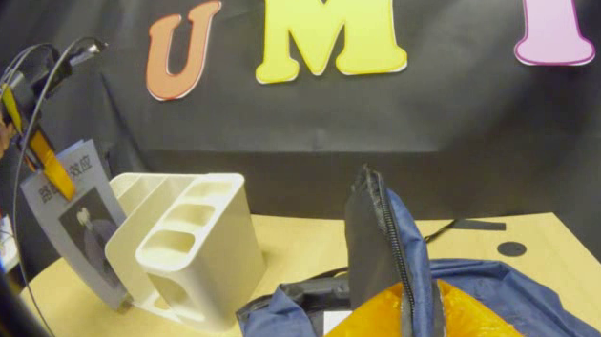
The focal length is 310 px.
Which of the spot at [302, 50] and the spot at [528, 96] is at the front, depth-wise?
the spot at [528, 96]
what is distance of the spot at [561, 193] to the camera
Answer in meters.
0.491 m
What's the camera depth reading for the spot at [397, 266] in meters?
0.129 m
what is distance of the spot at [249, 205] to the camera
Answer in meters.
0.840 m
